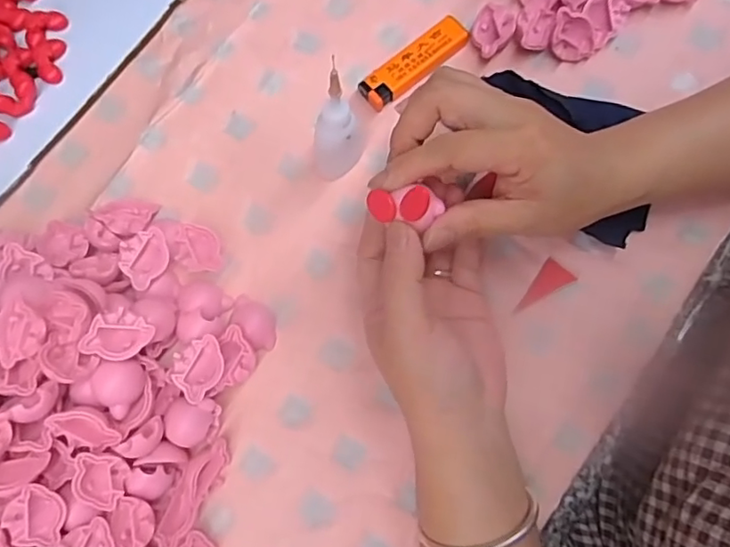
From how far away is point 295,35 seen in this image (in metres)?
0.40

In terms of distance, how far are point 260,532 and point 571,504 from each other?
0.598 ft

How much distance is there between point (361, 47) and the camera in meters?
0.40

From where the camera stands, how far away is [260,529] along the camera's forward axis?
33.1 centimetres

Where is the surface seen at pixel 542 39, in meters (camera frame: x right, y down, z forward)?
(0.120, -0.158, 0.388)

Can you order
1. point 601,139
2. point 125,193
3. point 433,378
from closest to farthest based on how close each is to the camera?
point 433,378
point 601,139
point 125,193

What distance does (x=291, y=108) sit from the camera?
38.3 centimetres

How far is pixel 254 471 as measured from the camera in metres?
0.34

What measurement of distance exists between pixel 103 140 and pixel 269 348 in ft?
0.59

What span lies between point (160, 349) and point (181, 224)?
80 mm

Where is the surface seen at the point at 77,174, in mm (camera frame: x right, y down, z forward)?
(-191, -66, 375)

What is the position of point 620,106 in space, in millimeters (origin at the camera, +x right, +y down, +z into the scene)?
(167, -110, 378)

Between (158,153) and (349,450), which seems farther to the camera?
(158,153)

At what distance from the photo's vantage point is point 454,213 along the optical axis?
27.9cm

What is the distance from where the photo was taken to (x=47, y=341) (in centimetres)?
30.1

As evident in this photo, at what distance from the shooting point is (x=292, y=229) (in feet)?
1.20

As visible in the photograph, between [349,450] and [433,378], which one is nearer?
[433,378]

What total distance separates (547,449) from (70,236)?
1.047ft

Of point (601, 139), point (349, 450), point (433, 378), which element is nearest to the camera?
point (433, 378)

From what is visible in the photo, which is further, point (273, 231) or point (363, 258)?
point (273, 231)

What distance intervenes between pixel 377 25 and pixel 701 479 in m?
0.34

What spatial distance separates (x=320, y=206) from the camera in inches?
14.48

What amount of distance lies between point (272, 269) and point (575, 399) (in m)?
0.20
